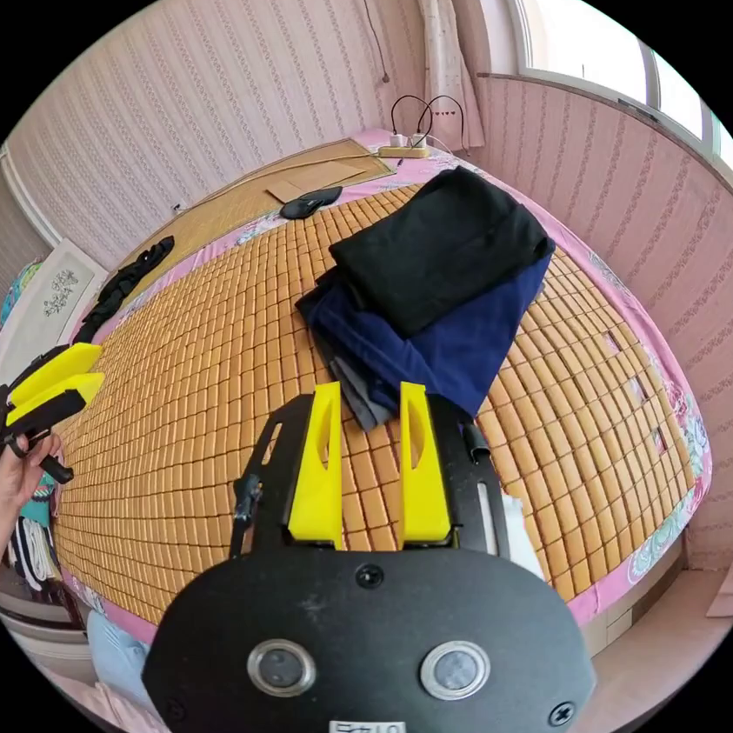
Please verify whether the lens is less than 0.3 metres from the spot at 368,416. Yep.
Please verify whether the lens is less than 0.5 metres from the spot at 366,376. Yep.
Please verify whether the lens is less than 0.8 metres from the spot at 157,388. Yep.
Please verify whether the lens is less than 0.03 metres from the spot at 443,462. Nope.
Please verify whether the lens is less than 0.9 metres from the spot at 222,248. Yep.
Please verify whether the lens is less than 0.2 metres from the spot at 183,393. Nope.
